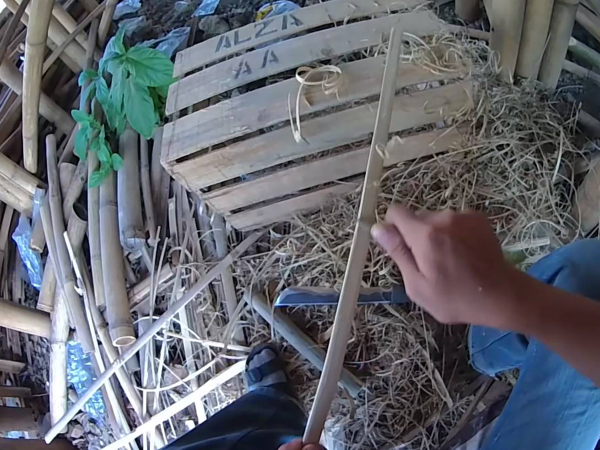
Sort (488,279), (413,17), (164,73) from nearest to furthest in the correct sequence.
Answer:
(488,279) < (413,17) < (164,73)

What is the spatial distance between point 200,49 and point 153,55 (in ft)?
1.011

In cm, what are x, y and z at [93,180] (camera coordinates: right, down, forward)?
(-72.2, -15.2, 101.6)

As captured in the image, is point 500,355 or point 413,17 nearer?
point 500,355

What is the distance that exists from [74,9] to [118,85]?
1226mm

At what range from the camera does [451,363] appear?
0.663 m

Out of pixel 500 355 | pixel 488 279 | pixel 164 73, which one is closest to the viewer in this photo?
pixel 488 279

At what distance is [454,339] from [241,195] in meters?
0.572

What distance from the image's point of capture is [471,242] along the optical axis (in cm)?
24.1

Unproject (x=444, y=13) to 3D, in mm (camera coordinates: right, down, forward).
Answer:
(560, -853, 1070)

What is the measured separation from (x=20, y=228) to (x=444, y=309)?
4.647 ft

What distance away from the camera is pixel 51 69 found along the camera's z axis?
138.0 cm

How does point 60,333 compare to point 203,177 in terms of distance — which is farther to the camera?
point 60,333

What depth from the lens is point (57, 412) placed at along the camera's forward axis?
2.921 feet

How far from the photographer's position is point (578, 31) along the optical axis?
83.7 centimetres

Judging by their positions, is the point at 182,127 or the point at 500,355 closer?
the point at 500,355

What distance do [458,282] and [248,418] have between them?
1.464 feet

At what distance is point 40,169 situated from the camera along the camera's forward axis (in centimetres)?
122.9

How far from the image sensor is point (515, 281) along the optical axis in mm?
225

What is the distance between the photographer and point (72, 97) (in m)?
1.532

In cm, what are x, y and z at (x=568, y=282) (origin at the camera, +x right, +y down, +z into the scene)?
(29.6, 6.4, 28.3)

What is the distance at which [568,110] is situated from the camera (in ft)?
2.446

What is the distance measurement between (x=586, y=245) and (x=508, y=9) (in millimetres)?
623
